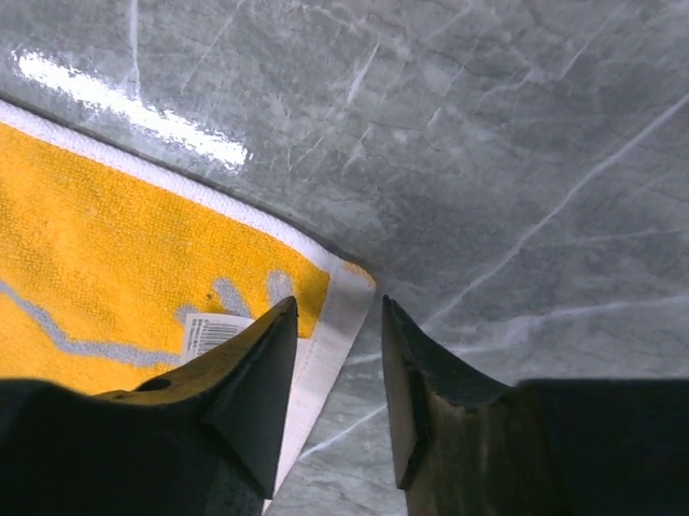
For the surface at x=150, y=120 and the surface at x=426, y=367, how much farther from the camera is the first (centimeters)? Answer: about 4.4 cm
Estimate the camera's range to the white label located at x=210, y=332. (Unit: centimeters) Answer: about 17.1 cm
Could you check which is nearer to the camera, the surface at x=455, y=376 or the surface at x=496, y=73? Answer: the surface at x=455, y=376
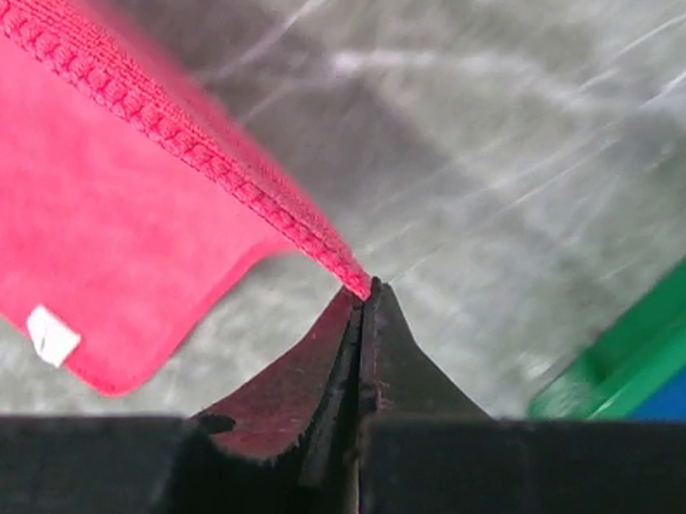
Estimate the camera's range to the small white tag located at x=45, y=333. (Unit: centimeters) Answer: about 34.0 cm
Could you check which is nearer to the camera, the surface at x=543, y=92 or the surface at x=234, y=274? Answer: the surface at x=543, y=92
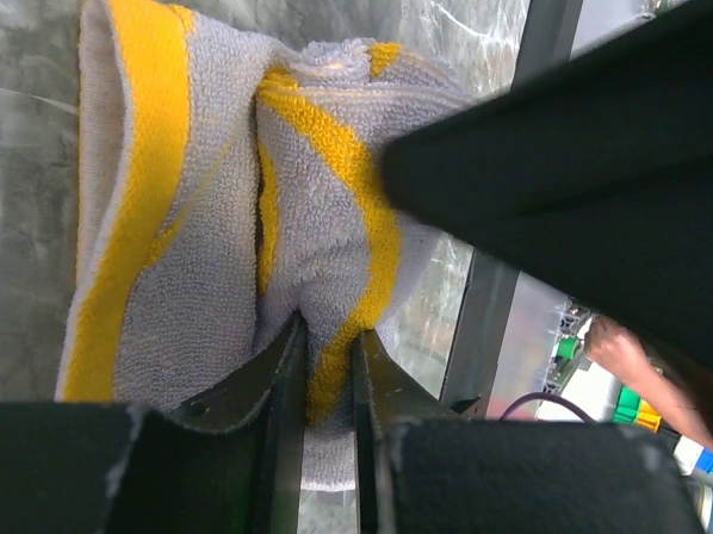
Estimate the camera's range to the yellow towel located at x=162, y=221. (Unit: centimeters) Answer: about 9.8 cm
Could you check which is nearer to the camera, the surface at x=633, y=100 or the surface at x=353, y=131? Answer: the surface at x=633, y=100
